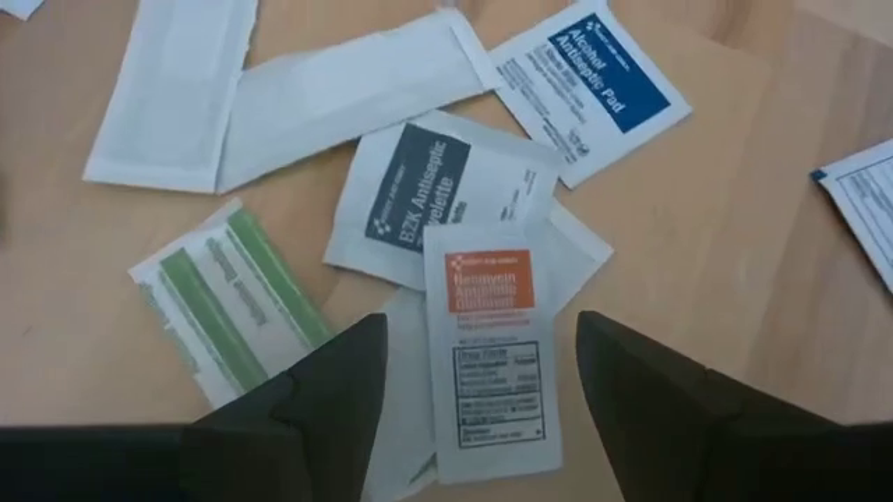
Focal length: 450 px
**Okay, and how long is the white packet at (317, 98) (inches)? No need to be exact.**
3

